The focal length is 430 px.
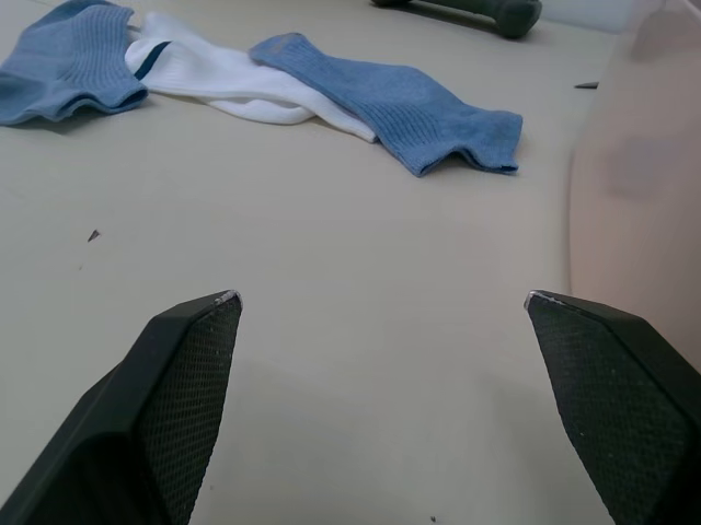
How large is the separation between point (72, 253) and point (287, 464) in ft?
0.365

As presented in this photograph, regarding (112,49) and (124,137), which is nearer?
(124,137)

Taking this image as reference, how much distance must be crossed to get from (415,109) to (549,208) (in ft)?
0.331

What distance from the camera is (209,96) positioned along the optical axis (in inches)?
10.39

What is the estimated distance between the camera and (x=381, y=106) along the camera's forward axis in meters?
0.261

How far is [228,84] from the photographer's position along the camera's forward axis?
27.2cm

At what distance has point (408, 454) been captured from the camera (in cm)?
11.4

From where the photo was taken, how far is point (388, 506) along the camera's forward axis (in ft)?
0.339

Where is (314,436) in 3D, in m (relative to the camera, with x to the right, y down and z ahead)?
(-0.009, 0.045, 0.110)

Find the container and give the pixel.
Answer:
[636,196]

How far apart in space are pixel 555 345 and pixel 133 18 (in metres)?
0.371

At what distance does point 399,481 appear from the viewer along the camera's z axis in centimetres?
10.8

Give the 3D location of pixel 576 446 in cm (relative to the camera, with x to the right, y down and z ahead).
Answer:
(4.4, 3.5, 8.1)

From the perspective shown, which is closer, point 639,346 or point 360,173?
point 639,346

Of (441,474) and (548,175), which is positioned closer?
(441,474)

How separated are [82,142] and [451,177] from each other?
18.8cm

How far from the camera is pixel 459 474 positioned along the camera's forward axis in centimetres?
11.0

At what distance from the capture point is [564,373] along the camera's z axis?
0.086m
